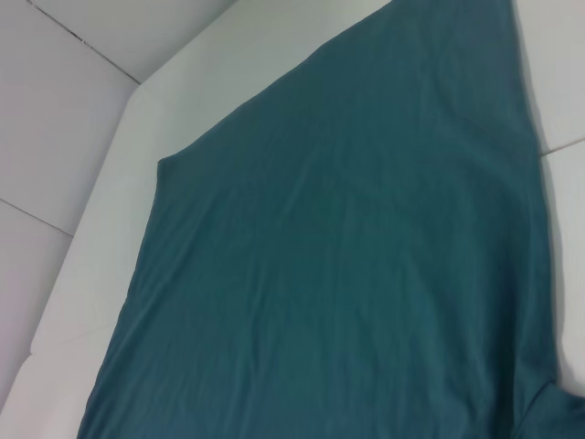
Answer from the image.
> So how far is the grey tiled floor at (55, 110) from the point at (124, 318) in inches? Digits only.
21.5
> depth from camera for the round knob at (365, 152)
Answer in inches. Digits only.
Can't see any round knob.
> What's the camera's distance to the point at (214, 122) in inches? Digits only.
30.7
